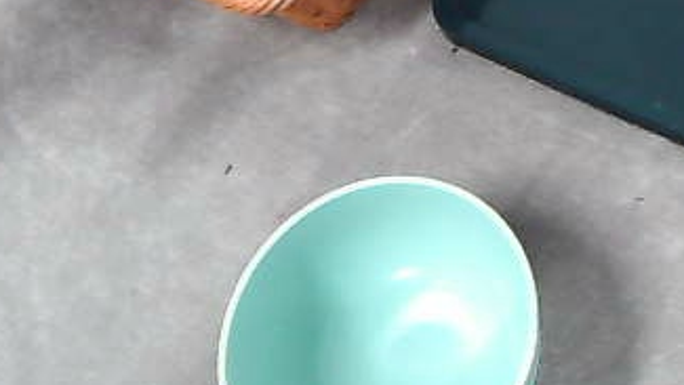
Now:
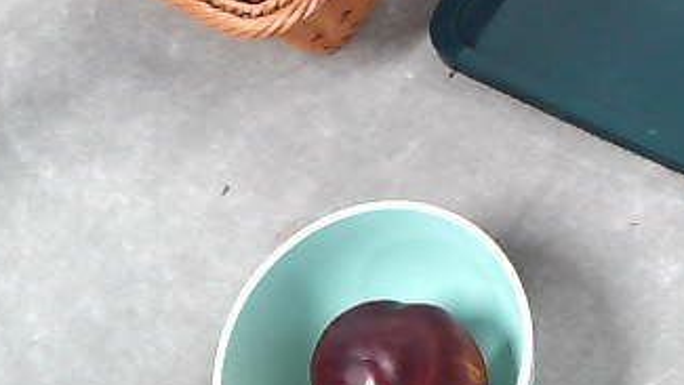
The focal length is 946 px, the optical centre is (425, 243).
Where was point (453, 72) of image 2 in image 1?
[456, 47]
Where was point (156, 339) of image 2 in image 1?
[161, 319]
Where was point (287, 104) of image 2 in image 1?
[289, 81]
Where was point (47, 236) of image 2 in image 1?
[50, 217]
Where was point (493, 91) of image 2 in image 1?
[497, 66]
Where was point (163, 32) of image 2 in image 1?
[163, 10]
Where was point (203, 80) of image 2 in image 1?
[204, 59]
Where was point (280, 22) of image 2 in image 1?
out of view
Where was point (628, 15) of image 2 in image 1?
out of view
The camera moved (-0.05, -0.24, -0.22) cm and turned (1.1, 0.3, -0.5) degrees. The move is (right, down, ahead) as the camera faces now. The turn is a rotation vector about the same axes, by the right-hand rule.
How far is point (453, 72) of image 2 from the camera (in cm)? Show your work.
Same point in image 1: (456, 47)
Lens distortion: small
With the camera's turn undone = (456, 47) rotated by (-1.1, -0.3, 0.5) degrees = (453, 66)
Parallax in y = 66 - 72 = -6 px, too small to triangulate
Depth by eye ≈ 44.1 cm
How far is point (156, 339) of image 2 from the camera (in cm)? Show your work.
Same point in image 1: (161, 319)
Lens distortion: small
With the camera's turn undone = (161, 319) rotated by (-1.1, -0.3, 0.5) degrees = (154, 335)
Parallax in y = 335 - 339 = -4 px, too small to triangulate
Depth by eye ≈ 43.4 cm
